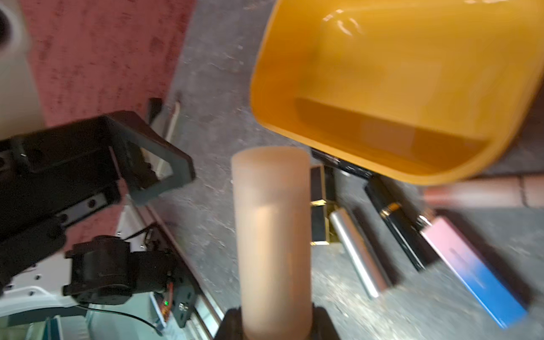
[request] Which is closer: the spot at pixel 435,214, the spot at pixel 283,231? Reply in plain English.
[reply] The spot at pixel 283,231 is closer to the camera.
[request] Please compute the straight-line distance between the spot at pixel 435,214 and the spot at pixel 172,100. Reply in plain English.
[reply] Straight line: 0.566 m.
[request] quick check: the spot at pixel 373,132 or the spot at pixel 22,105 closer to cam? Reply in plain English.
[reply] The nearer one is the spot at pixel 22,105.
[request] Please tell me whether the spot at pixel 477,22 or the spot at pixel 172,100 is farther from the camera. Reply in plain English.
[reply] I think the spot at pixel 172,100.
